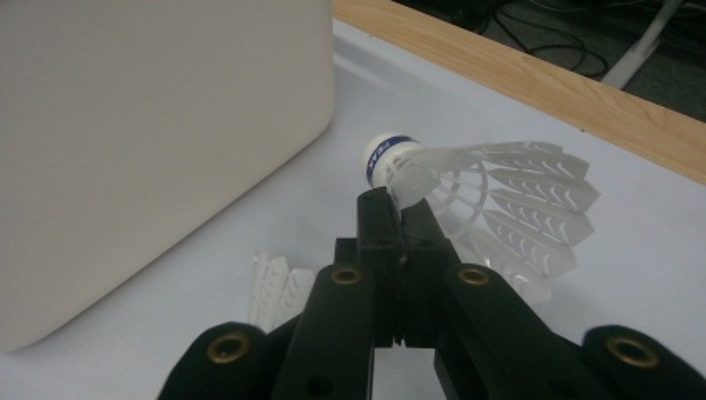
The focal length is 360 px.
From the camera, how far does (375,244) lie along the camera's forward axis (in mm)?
80

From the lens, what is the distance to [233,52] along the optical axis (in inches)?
6.20

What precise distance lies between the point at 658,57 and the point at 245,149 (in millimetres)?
1696

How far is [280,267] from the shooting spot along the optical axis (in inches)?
5.21

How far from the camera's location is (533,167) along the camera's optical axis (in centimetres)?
12.8

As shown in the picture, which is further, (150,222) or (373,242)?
(150,222)

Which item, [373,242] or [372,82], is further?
[372,82]

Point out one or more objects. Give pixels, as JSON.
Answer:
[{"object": "shuttlecock", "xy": [465, 189]}]

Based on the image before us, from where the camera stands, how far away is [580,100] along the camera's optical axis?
1.020ft

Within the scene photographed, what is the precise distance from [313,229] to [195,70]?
10.9 centimetres

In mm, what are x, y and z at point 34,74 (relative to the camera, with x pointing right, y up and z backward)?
(-96, 38, -109)

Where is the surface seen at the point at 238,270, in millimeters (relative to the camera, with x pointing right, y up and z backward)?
(-64, -40, -205)

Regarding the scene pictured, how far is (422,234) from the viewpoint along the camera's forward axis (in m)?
0.086

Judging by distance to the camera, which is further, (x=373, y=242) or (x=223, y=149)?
(x=223, y=149)

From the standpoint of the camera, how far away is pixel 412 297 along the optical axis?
7.9 centimetres

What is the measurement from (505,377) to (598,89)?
35.5 cm

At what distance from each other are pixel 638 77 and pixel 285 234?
153.7 cm

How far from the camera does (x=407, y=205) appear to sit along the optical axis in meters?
0.107
